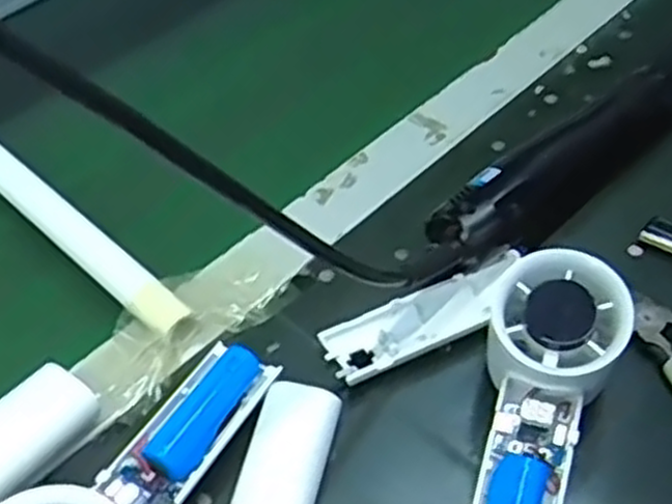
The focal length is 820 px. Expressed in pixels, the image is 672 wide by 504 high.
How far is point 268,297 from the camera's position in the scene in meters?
0.416

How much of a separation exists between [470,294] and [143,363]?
6.28 inches

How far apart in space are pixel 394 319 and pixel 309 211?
93 millimetres

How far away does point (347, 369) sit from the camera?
14.92 inches

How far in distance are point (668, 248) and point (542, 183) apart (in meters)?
0.072

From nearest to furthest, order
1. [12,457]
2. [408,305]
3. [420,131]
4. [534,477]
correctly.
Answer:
[534,477], [12,457], [408,305], [420,131]

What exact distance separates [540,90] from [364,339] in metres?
0.219

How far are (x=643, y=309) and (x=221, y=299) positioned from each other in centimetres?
20.7

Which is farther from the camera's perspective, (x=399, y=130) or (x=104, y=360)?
(x=399, y=130)

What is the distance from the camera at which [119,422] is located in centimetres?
37.6

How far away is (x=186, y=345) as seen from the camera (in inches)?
15.73

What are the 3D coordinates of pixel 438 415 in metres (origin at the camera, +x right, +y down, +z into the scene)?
(0.047, 0.075, 0.367)

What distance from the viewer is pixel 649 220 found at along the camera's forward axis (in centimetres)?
42.6

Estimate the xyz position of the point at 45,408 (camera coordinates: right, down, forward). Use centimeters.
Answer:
(-12.5, 6.8, 35.9)

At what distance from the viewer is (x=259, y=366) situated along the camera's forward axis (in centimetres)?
37.3

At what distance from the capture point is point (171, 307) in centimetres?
39.4

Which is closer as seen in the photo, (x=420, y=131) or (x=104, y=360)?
(x=104, y=360)

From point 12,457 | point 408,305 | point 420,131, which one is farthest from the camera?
point 420,131

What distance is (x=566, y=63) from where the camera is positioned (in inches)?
20.55

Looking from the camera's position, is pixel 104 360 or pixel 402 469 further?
pixel 104 360

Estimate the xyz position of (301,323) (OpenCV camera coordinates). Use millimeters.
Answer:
(-17, 35, 406)

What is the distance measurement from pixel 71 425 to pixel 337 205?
18.1 centimetres

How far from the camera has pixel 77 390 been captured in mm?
364
